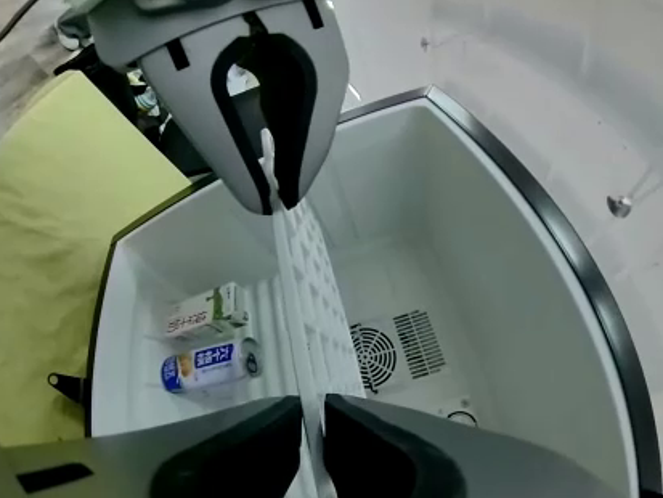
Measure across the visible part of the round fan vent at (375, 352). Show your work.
True size ≈ 7.7 cm
Edge pixels: (369, 326), (383, 382)
Size in the image = √((383 − 369)² + (382 − 326)²) = 58 px
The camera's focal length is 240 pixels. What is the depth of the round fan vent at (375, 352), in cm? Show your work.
Depth = focal length × true size ÷ size in the image = 240 × 7.7 ÷ 58 = 31.9 cm
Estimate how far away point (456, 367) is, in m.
0.277
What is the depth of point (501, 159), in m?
0.146
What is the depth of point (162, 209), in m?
0.266
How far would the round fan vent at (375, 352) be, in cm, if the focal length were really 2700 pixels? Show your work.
Depth = focal length × true size ÷ size in the image = 2700 × 7.7 ÷ 58 = 358.4 cm
